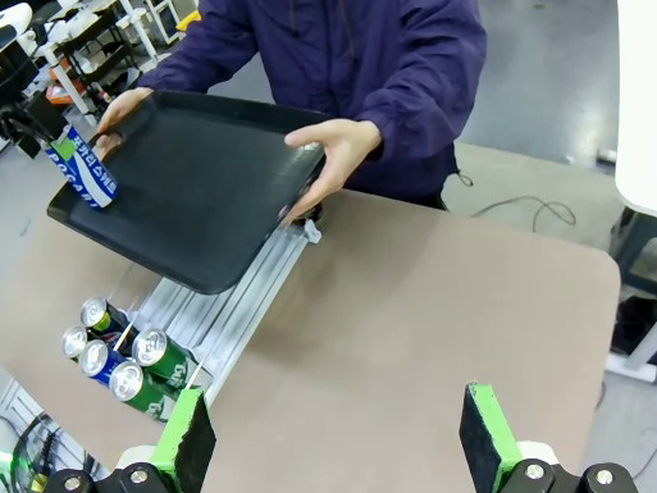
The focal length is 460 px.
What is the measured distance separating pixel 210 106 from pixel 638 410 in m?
1.482

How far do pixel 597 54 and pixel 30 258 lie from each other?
2.803 metres

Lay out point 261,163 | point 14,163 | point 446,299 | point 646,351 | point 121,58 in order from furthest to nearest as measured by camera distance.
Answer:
point 14,163
point 121,58
point 646,351
point 446,299
point 261,163

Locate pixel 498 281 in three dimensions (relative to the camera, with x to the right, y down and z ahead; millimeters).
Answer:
(240, 49, 628)

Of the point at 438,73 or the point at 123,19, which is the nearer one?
the point at 438,73

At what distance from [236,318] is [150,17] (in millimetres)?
3307

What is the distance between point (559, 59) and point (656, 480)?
7.081 ft

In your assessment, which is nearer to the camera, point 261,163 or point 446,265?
point 261,163

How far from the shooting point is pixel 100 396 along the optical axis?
68.3 cm

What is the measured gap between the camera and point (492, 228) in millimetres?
681

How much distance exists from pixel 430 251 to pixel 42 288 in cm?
79.6

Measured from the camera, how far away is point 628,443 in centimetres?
115.2

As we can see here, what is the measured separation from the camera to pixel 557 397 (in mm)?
514

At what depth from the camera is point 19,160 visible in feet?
9.864

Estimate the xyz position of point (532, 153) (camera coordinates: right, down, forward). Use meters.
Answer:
(0.895, -0.415, 1.894)

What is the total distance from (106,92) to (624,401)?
130.47 inches

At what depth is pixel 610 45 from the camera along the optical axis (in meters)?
2.226

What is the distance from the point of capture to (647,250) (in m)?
1.477

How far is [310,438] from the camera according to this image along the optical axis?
1.864ft

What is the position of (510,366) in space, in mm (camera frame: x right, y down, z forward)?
(233, 155, 555)

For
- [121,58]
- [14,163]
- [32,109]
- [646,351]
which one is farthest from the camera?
[14,163]

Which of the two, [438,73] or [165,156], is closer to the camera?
[438,73]

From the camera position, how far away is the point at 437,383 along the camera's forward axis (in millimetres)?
570
